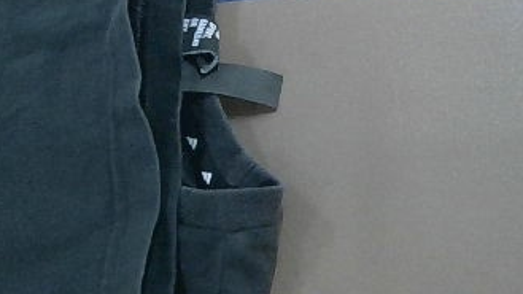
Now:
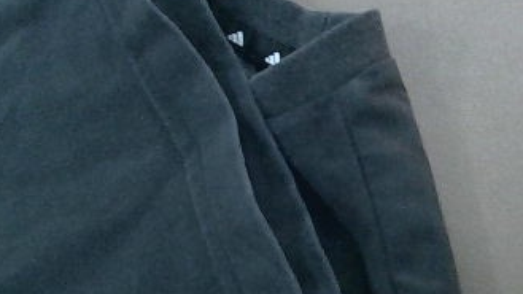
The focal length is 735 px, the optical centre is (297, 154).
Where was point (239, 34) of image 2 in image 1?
[195, 140]
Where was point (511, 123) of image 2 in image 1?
out of view
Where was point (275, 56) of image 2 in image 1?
[209, 175]
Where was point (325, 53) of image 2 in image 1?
[233, 202]
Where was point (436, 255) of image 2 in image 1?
out of view
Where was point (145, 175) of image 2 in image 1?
[85, 219]
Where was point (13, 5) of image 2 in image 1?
[50, 27]
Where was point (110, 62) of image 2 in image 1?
[97, 118]
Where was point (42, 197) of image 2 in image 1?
[11, 196]
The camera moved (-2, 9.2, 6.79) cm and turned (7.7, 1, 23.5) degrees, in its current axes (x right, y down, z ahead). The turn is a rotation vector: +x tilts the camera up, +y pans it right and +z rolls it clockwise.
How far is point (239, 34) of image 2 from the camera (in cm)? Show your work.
In image 1: (195, 140)
Lens distortion: small
Corrected for the turn = (195, 140) rotated by (-7.7, -1, -23.5) degrees = (204, 282)
Disparity in y = 282 - 34 = 248 px
Pixels from centre = 282 - 154 = 128 px
Depth = (focal length · move down - pixels from centre · move ahead) / disparity = (735 · 9.2 - 128 · 6.79) / 248 = (6762 - 869.12) / 248 = 5892.88 / 248 = 23.8 cm
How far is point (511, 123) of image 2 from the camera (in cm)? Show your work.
In image 1: out of view, so can't triangulate
Estimated depth ≈ 19.4 cm
